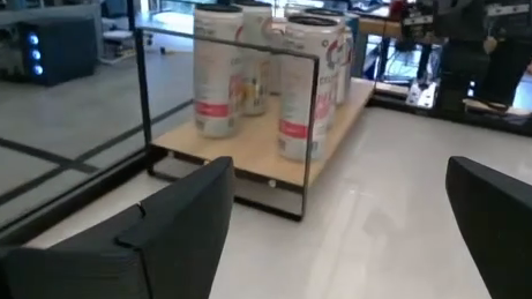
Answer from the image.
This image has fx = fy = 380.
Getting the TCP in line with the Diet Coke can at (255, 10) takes 79 mm to the left and 9 mm up.
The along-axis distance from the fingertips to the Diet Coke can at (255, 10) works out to 409 mm.
